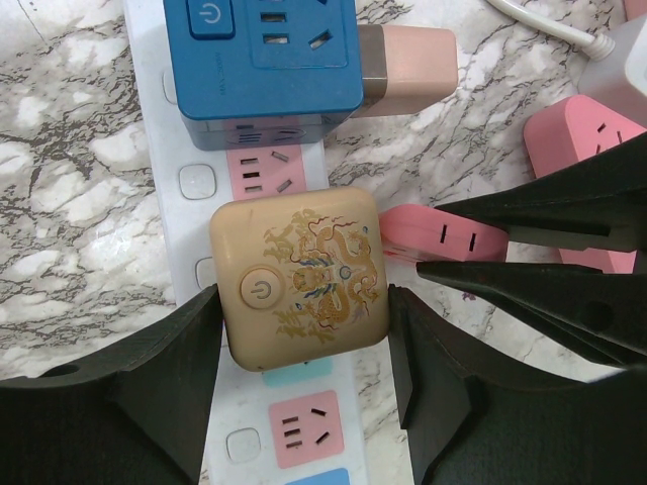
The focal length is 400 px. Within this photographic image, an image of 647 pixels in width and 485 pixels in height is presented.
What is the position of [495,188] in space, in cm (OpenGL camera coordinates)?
(10.3, 3.6, -24.2)

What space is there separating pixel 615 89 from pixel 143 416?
0.934ft

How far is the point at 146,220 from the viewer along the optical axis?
0.200 meters

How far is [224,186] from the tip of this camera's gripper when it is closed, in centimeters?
6.7

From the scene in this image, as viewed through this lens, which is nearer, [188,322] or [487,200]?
[188,322]

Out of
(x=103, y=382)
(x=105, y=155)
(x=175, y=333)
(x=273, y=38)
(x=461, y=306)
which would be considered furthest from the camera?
(x=461, y=306)

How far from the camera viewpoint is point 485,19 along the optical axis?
23.2cm

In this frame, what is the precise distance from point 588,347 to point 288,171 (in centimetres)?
14.2

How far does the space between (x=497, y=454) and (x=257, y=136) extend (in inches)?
5.16

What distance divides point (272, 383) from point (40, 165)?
0.152 metres

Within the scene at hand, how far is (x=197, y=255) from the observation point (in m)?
0.178

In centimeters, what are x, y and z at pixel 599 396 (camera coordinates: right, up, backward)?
(2.9, -1.6, -4.2)

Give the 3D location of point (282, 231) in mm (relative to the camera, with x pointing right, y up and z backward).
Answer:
(-14, 5, -126)

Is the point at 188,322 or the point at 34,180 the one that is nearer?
the point at 188,322

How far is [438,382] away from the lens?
0.087 meters

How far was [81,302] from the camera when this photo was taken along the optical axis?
0.643 ft

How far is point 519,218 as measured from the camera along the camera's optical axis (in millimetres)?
146

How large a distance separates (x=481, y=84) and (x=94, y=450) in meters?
0.252

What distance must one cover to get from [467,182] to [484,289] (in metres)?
0.114

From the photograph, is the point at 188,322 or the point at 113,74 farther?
the point at 113,74

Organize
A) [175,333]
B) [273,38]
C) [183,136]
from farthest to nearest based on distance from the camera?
[183,136] → [273,38] → [175,333]

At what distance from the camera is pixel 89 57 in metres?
0.189

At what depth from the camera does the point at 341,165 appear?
0.220 m

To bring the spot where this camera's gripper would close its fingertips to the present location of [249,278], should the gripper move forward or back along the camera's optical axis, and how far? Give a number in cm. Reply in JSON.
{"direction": "back", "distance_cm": 2.5}

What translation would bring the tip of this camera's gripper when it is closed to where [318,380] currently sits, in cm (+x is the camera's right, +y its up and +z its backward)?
(0.3, -4.7, -4.6)

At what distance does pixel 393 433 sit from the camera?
9.39 inches

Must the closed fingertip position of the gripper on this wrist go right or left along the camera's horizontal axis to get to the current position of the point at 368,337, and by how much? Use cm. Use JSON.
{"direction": "right", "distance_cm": 2.1}
